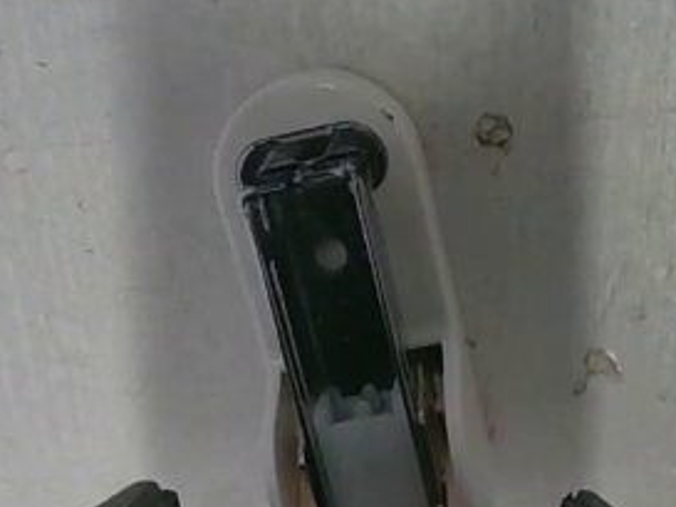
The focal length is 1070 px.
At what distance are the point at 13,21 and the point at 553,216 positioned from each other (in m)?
0.08

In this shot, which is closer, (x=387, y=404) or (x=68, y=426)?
(x=387, y=404)

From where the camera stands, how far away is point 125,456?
0.17 meters

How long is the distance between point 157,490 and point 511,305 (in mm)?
55

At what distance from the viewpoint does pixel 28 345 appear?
16.5cm

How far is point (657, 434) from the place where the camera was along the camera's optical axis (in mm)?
155

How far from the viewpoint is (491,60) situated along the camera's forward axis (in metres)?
0.14

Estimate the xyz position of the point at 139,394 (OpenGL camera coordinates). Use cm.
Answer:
(-3.0, -2.2, -16.5)

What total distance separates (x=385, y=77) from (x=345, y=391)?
0.04 meters

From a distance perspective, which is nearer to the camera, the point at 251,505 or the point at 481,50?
the point at 481,50

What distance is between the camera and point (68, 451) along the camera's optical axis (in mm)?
170

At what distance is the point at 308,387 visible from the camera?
5.59 inches

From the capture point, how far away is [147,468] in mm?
169

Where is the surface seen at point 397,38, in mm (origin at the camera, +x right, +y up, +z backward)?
(8, 27, -143)

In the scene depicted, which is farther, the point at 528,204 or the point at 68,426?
the point at 68,426

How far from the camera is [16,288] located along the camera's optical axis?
0.16 meters

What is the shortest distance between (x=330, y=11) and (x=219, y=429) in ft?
0.21

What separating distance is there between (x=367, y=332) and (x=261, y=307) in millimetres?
21

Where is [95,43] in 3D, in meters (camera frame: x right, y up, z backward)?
(-0.032, 0.027, -0.149)

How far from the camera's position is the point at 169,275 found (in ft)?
0.52
